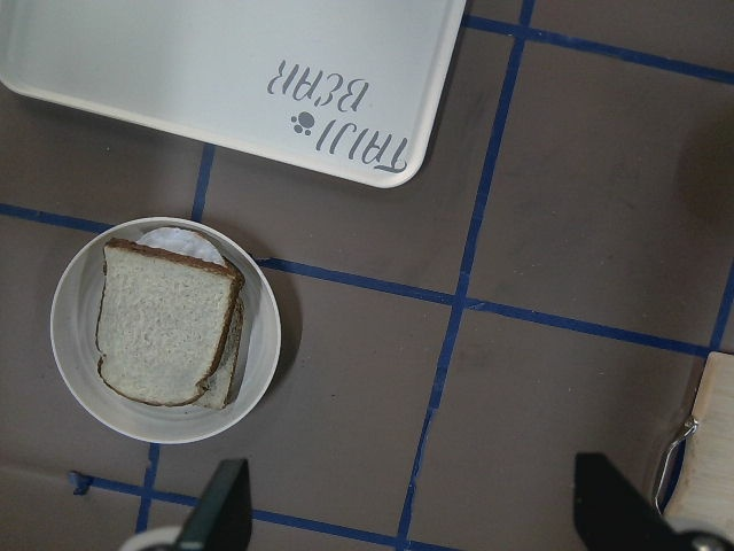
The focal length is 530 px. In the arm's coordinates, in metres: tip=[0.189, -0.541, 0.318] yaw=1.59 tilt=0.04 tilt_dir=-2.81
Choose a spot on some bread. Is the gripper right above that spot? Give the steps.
Bread: at (166, 309)
Where the gripper would land: (388, 318)
Error right in the image ≈ -0.185 m
Error up in the image ≈ 0.017 m
Image right, in the arm's axes = (cos(yaw), sin(yaw)) = (cos(1.59), sin(1.59)) = (-0.019, 1.000)
Image up, in the arm's axes = (-sin(yaw), cos(yaw)) = (-1.000, -0.019)
Move = error right × image right + error up × image up = -0.185 × (-0.019, 1.000) + 0.017 × (-1.000, -0.019) = (-0.013, -0.185) m
Goal = tip + move = (0.189, -0.541) + (-0.013, -0.185) = (0.176, -0.726) m
Distance to move = √((-0.013)² + (-0.185)²) = 0.185 m
Lined up (within 0.02 m)? 0.185 ≥ 0.02, so no
